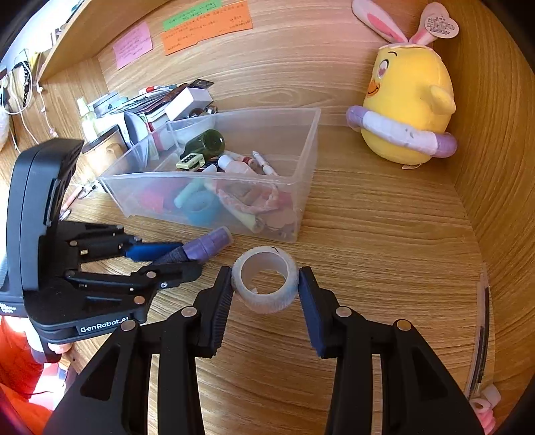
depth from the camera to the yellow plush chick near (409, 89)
14.6 cm

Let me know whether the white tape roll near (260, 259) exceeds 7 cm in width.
No

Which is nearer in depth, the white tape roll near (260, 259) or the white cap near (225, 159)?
The white tape roll

